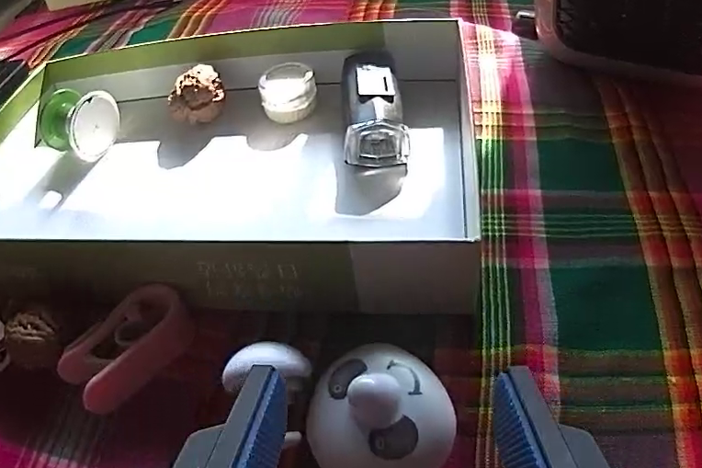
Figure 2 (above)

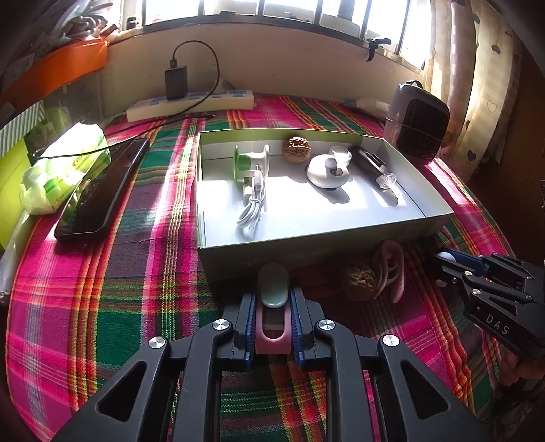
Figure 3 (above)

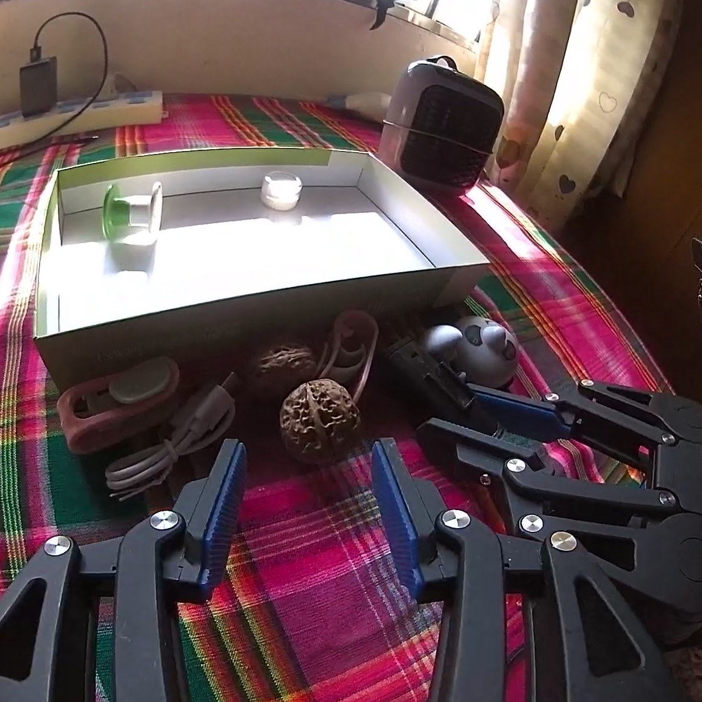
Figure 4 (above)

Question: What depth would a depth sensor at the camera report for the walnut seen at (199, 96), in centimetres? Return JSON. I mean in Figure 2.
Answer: {"value_cm": 25.1}

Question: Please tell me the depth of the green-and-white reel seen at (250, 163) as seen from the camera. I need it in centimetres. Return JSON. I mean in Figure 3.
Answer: {"value_cm": 17.6}

